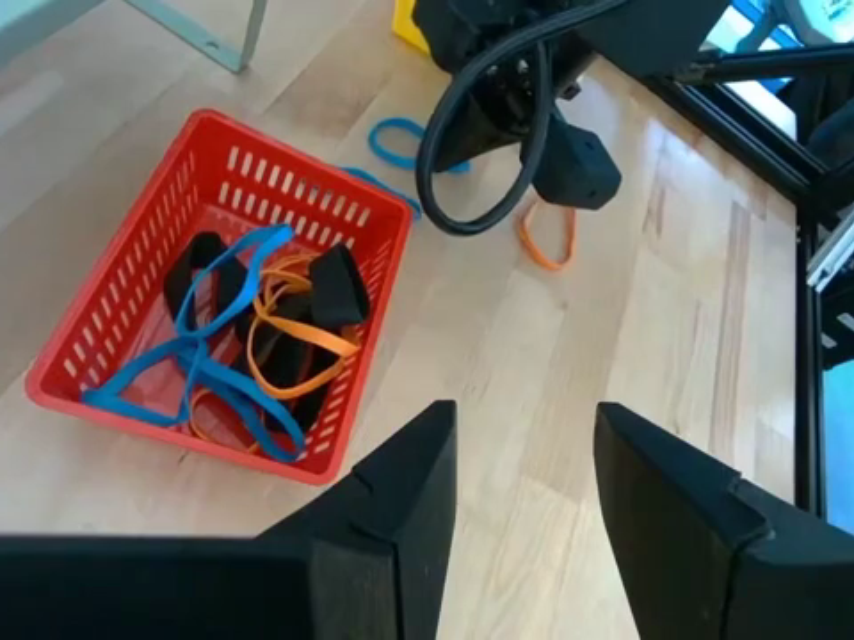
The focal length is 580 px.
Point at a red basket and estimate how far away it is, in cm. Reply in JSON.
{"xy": [235, 184], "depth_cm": 30.1}
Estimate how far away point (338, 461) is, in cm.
23.4
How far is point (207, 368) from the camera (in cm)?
25.7
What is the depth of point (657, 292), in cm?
46.3
